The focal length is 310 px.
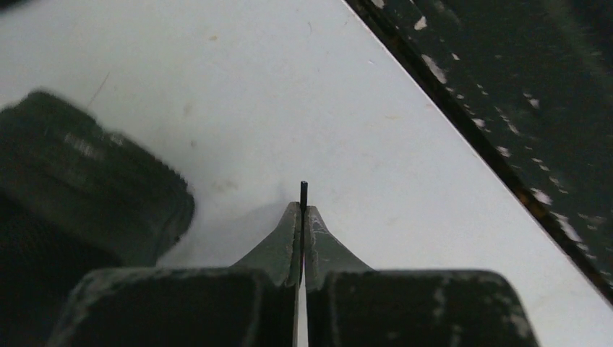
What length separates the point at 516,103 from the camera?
121 mm

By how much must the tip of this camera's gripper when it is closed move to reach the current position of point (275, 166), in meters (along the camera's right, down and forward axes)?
(-0.014, -0.021, 0.003)

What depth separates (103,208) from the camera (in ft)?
0.37

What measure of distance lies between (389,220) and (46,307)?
14.1cm

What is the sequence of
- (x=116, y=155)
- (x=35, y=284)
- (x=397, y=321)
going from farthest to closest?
1. (x=116, y=155)
2. (x=35, y=284)
3. (x=397, y=321)

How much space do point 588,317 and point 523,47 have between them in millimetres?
160

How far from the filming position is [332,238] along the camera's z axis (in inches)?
3.89

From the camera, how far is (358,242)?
0.551ft

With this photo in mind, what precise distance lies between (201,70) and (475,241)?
0.15 meters

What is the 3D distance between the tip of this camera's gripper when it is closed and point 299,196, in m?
0.01

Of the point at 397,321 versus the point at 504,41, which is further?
the point at 504,41

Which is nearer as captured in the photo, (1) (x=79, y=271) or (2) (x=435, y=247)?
(1) (x=79, y=271)

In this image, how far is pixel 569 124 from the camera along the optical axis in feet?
0.40

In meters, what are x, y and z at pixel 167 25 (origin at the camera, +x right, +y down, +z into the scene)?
(-0.059, -0.062, 0.128)

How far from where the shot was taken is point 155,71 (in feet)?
0.45

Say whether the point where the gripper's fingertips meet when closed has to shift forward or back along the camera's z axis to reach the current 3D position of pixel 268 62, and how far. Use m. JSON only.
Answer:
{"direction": "back", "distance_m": 0.020}

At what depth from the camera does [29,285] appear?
98 millimetres

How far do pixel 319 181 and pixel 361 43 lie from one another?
0.07 m

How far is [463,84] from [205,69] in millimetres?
107

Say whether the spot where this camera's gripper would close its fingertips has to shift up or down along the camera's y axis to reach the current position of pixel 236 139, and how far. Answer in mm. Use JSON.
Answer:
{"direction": "up", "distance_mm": 34}

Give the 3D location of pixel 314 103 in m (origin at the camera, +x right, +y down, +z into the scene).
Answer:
(0.002, -0.031, 0.135)

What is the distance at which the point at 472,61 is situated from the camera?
0.12 meters

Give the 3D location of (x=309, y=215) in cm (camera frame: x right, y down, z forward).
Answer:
(0.0, 1.6, 12.4)

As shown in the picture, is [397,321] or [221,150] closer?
[397,321]

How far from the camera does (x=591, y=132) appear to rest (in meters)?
0.12

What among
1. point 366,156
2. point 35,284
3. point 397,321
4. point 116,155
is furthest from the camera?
point 366,156

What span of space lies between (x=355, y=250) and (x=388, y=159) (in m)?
0.06
